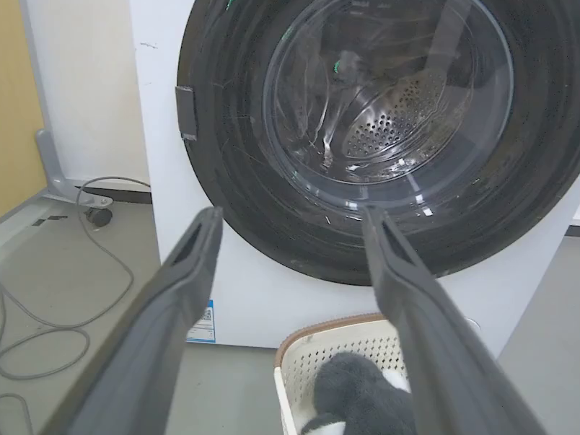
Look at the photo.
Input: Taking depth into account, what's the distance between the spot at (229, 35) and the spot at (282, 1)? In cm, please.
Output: 6.7 centimetres
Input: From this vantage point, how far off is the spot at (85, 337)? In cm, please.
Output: 71.0 centimetres
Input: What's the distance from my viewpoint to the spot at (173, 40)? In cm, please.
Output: 39.7 centimetres
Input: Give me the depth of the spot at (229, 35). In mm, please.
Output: 374 millimetres
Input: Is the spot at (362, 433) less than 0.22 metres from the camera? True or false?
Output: False
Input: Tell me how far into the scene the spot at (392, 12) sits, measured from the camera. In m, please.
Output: 0.387 metres
